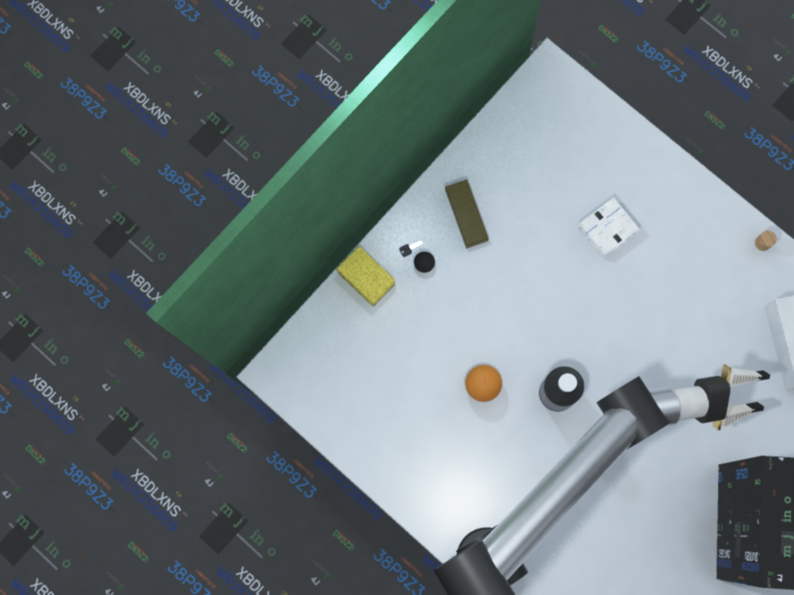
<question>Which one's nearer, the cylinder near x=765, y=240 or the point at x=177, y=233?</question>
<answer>cylinder near x=765, y=240</answer>
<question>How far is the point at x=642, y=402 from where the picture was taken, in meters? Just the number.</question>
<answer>2.01</answer>
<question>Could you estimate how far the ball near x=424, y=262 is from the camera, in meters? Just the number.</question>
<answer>2.29</answer>
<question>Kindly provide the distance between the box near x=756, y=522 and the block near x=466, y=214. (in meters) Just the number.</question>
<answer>0.75</answer>
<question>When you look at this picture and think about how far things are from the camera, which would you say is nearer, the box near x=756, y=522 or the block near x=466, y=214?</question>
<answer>box</answer>
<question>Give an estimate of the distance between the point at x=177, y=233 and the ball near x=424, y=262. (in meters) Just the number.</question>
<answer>1.14</answer>
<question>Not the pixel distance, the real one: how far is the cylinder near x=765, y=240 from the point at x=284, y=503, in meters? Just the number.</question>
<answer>1.40</answer>
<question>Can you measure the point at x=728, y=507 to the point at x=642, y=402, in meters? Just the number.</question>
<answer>0.30</answer>
